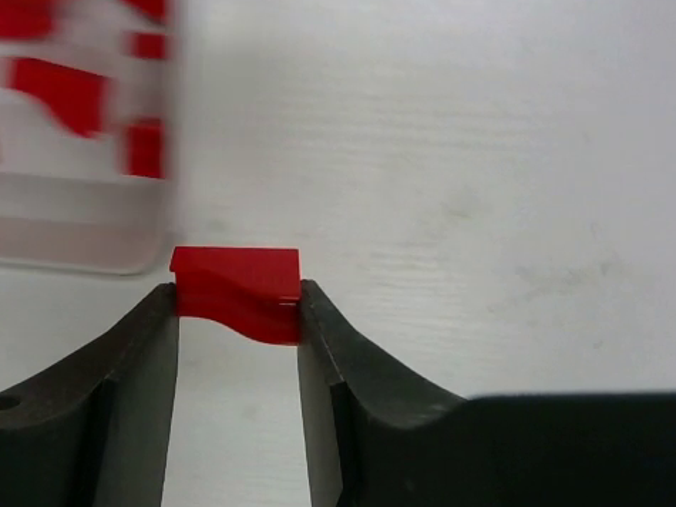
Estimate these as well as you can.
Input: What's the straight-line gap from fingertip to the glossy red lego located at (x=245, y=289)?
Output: 1 centimeter
